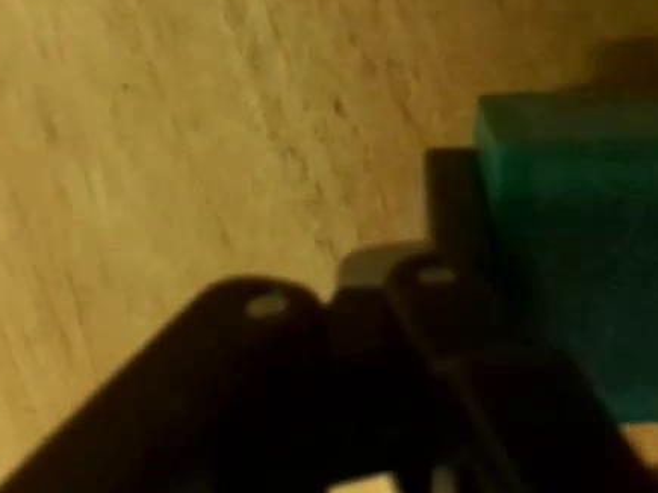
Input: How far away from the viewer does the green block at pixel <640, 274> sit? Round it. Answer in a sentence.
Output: Seen from the camera, the green block at pixel <640, 274> lies at a depth of 14 centimeters.
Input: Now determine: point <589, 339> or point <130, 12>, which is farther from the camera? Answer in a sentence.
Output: Looking at point <589, 339> and point <130, 12>, the one further back is point <130, 12>.
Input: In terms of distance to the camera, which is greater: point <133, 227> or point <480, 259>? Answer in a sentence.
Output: Depth comparison of point <133, 227> and point <480, 259>: the farther is point <133, 227>.
